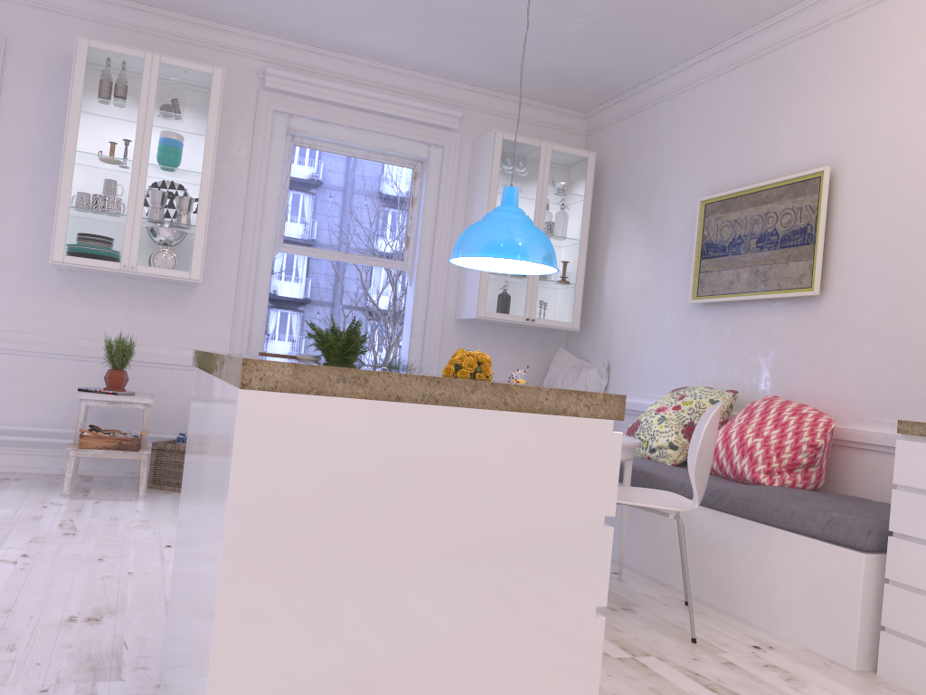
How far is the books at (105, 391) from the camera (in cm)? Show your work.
Edges: (77, 389), (135, 393)
True size ≈ 32.8 cm
Apparent size = √((135 - 77)² + (393 - 389)²) = 58 px
Focal length ≈ 800 px
Distance from the camera = focal length × true size / apparent size = 800 × 32.8 / 58 = 452.4 cm
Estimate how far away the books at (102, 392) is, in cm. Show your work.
Edges: (77, 390), (135, 393)
True size ≈ 32.9 cm
Apparent size = √((135 - 77)² + (393 - 390)²) = 58 px
Distance from the camera = focal length × true size / apparent size = 800 × 32.9 / 58 = 453.8 cm
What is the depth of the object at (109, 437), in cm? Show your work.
Edges: (79, 430), (147, 433)
True size ≈ 37.6 cm
Apparent size = √((147 - 79)² + (433 - 430)²) = 68 px
Distance from the camera = focal length × true size / apparent size = 800 × 37.6 / 68 = 442.4 cm
